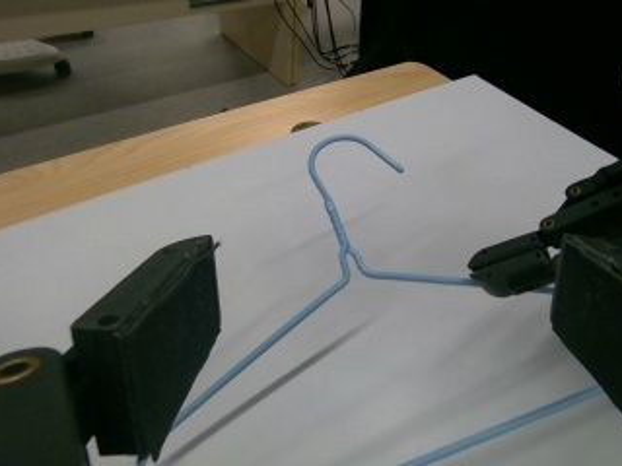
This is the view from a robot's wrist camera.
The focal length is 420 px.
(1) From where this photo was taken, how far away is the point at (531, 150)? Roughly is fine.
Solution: 0.44 metres
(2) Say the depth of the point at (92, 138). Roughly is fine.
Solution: 1.36 metres
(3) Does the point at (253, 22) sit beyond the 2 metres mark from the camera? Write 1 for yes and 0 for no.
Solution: 0
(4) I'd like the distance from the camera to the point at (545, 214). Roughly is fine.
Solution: 0.37 metres
